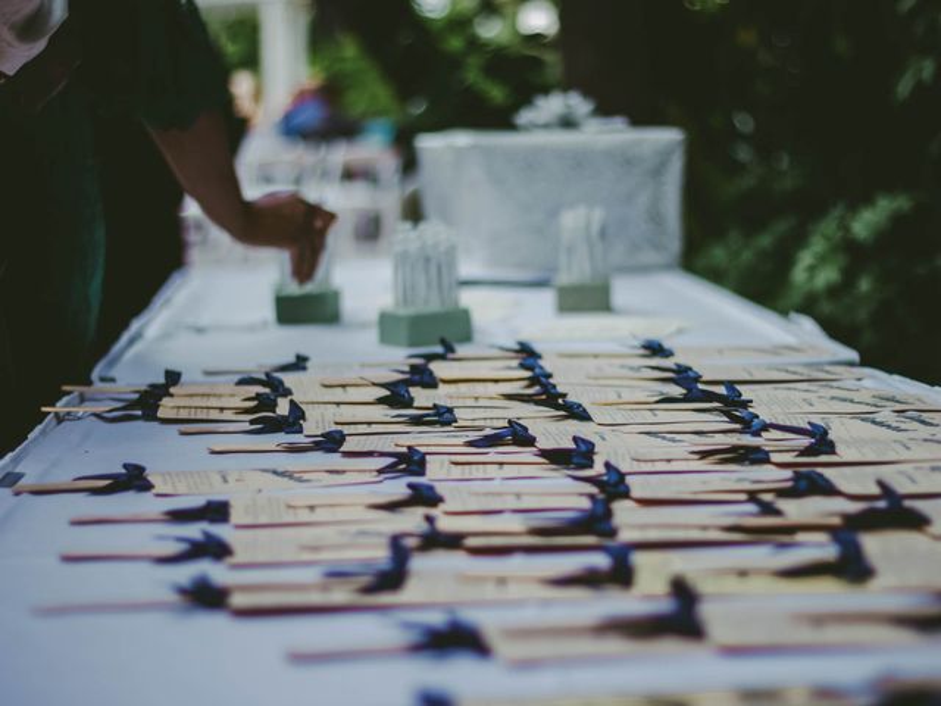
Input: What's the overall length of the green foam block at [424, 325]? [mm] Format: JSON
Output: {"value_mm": 88}
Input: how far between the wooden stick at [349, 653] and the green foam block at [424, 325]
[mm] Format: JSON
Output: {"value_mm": 720}
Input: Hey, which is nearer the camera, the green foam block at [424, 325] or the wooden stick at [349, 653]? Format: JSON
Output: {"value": "wooden stick"}
